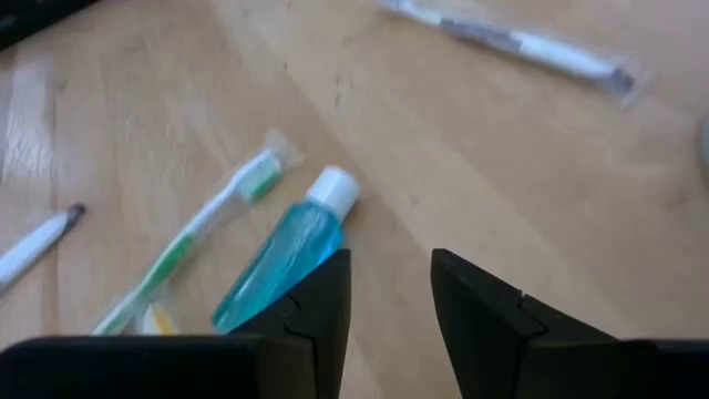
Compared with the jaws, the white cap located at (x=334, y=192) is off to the left.
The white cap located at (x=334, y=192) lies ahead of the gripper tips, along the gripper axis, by 68 mm.
